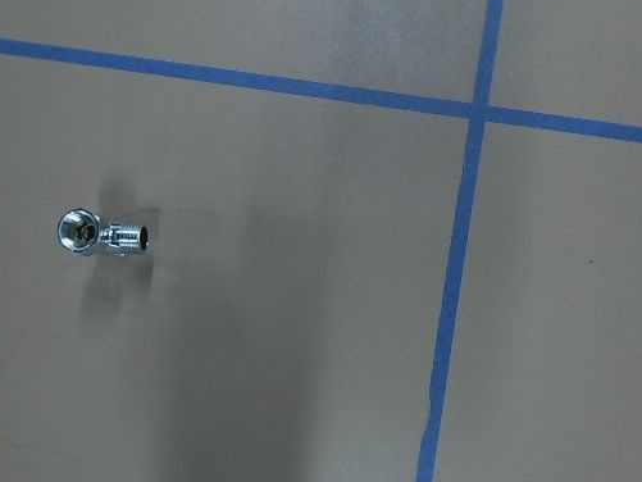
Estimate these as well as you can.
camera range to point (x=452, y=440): 363 millimeters
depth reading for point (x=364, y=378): 369 millimeters
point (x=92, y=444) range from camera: 371 millimeters
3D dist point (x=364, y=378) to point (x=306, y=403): 39 millimeters
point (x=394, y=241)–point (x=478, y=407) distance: 116 millimeters
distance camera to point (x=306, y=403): 368 millimeters
